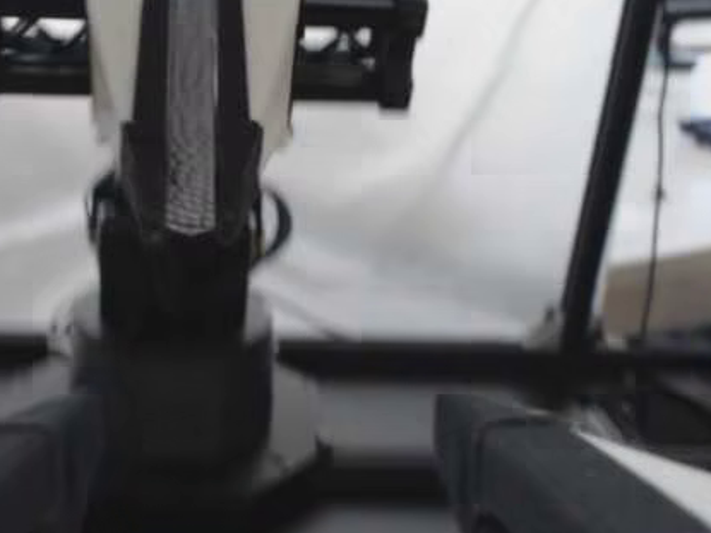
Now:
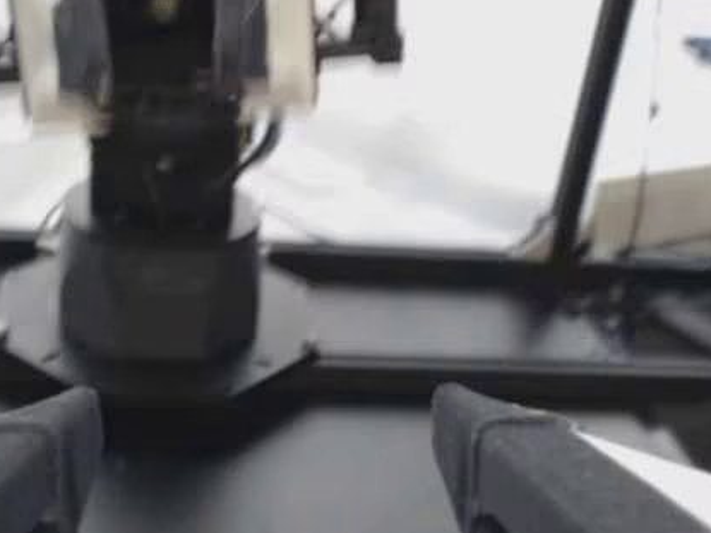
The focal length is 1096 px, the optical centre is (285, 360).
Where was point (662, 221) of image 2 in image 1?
[672, 309]
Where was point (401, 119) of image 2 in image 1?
[407, 211]
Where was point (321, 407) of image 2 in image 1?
[334, 507]
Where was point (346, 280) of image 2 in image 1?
[357, 374]
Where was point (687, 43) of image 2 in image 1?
[685, 128]
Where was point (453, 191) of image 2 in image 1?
[461, 281]
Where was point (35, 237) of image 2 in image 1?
[45, 338]
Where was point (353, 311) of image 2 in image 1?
[365, 406]
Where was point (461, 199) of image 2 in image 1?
[470, 289]
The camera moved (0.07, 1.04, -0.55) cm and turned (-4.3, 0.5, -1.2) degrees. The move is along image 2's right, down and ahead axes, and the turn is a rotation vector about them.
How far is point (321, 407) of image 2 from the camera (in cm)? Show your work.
Match in image 1: (334, 507)
Lens distortion: small
With the camera's turn undone = (334, 507) rotated by (4.3, -0.5, 1.2) degrees = (322, 425)
Disparity in y = 425 - 407 = 18 px
Pixels from centre = 425 - 360 = 65 px
Depth = (focal length · move down - pixels from centre · move ahead) / disparity = (1096 · 1.04 - 65 · (-0.55)) / 18 = (1139.84 - (-35.75)) / 18 = 1175.59 / 18 = 65.3 cm
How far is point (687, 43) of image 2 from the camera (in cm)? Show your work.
Match in image 1: (685, 128)
Lens distortion: small
With the camera's turn undone = (685, 128) rotated by (4.3, -0.5, 1.2) degrees = (687, 50)
Disparity in y = 50 - 43 = 7 px, too small to triangulate
Estimated depth ≈ 137.2 cm
